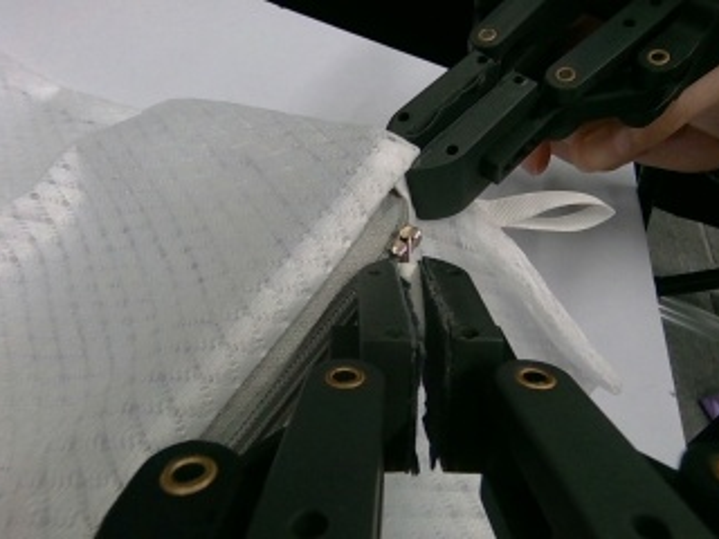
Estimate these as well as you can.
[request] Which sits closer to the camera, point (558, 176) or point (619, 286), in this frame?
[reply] Point (619, 286)
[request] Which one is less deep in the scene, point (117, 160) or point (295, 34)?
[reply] Point (117, 160)
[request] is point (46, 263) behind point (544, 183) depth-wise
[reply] No
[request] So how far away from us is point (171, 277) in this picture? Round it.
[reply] 0.13 meters
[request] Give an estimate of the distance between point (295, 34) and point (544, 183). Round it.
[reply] 0.18 meters
